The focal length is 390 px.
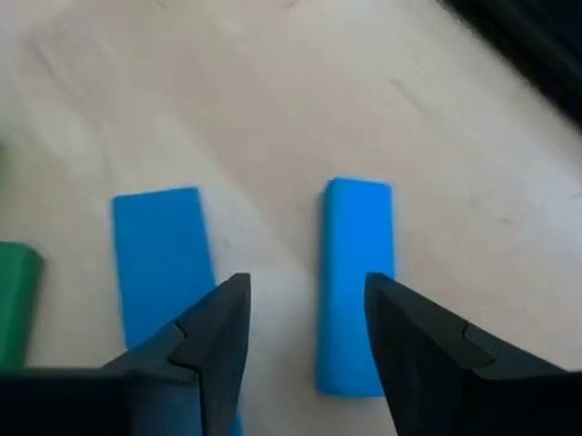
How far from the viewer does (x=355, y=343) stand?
13.1 cm

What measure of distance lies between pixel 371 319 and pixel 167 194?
0.254 ft

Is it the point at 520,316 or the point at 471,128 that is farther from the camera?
the point at 471,128

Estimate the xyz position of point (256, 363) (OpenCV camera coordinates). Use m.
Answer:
(-0.012, 0.050, 0.133)

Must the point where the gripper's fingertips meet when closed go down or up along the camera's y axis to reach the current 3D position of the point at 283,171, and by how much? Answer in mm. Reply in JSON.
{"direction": "up", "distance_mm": 38}

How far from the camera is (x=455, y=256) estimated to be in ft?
0.536

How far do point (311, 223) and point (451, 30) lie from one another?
136mm

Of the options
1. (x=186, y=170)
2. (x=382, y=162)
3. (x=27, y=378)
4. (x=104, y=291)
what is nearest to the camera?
(x=27, y=378)

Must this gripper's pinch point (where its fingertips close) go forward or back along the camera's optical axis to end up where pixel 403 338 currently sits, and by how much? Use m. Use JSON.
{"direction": "back", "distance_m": 0.027}

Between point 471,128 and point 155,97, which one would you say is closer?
point 155,97

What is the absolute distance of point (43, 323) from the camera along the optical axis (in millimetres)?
123

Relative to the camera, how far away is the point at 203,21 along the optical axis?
17.7cm

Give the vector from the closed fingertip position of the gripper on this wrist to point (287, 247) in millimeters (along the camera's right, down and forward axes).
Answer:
(-6, -8, 40)

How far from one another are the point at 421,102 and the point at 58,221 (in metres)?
0.162

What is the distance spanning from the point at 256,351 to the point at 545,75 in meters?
0.195

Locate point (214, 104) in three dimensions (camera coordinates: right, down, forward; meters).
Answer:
(-0.032, -0.047, 0.164)

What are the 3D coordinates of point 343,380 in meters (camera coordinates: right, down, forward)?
(0.017, 0.052, 0.127)

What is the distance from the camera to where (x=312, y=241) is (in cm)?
15.2

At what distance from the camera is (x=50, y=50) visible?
0.512 feet

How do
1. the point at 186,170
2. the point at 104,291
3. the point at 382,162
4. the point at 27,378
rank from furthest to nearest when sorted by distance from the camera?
the point at 382,162
the point at 186,170
the point at 104,291
the point at 27,378

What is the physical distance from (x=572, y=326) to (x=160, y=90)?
7.63 inches

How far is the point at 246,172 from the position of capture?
156 millimetres

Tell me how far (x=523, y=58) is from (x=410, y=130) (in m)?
0.081

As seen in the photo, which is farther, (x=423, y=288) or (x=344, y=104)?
(x=344, y=104)

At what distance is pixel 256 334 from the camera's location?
0.446ft

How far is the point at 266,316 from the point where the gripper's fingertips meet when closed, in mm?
36

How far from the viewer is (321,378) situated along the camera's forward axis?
0.130 metres
